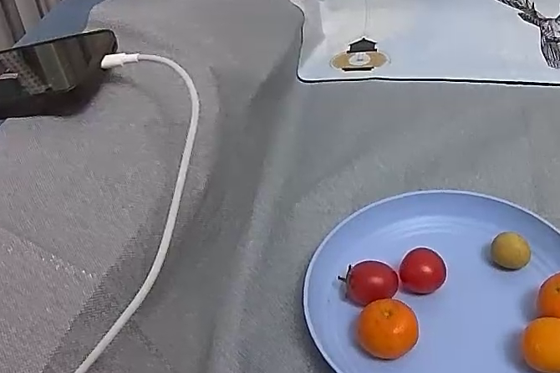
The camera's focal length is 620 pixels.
Pick the item nearer the photo's right edge: the green fruit at (508, 246) or the red fruit at (369, 280)?
the green fruit
To crop this photo so the red fruit at (369, 280) is cut out but the green fruit at (508, 246) stays in, which side should be trimmed: right or left?
left
